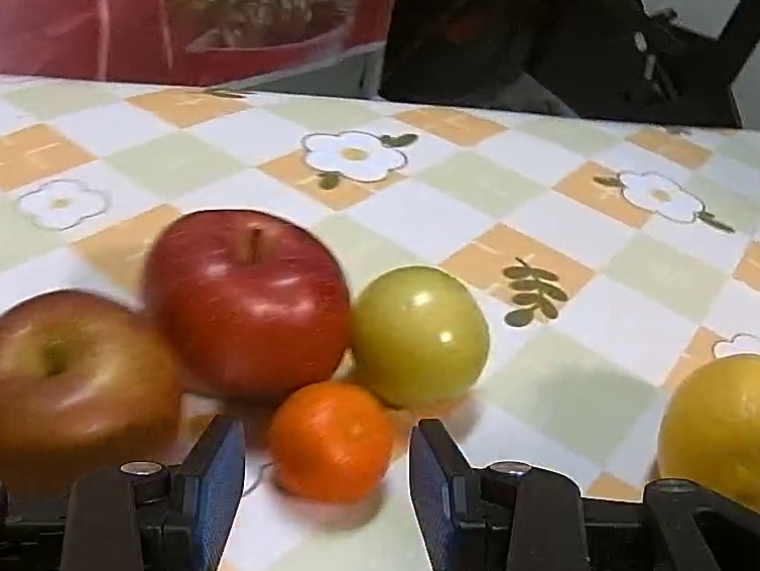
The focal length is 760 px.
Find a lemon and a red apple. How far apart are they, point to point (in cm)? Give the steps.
Lemon: at (721, 415), depth ≈ 20.2 cm
Red apple: at (245, 292), depth ≈ 21.8 cm
Difference in the image plane ≈ 14.7 cm
Depth difference = 21.8 - 20.2 = 1.6 cm
Straight-line distance = √(difference in the image plane² + depth difference²) = √(14.7² + 1.6²) = 14.8 cm
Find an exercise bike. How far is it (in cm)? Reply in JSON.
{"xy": [480, 14], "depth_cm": 131.6}
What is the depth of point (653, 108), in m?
1.140
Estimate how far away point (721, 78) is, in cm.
104.6
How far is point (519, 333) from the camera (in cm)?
29.8
